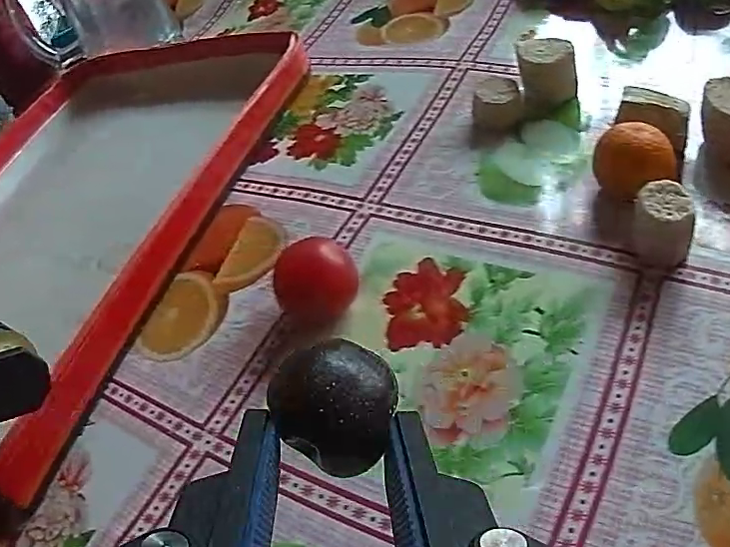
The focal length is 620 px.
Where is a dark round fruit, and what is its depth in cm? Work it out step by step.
Location: (334, 402)
Edge pixels: (301, 452), (373, 353)
Size in the image = √((373 − 301)² + (452 − 353)²) = 122 px
True size ≈ 2.4 cm
Distance = focal length × true size ÷ size in the image = 620 × 2.4 ÷ 122 = 12.2 cm
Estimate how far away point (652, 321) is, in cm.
18.9
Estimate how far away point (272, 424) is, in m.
0.117
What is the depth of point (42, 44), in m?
0.433
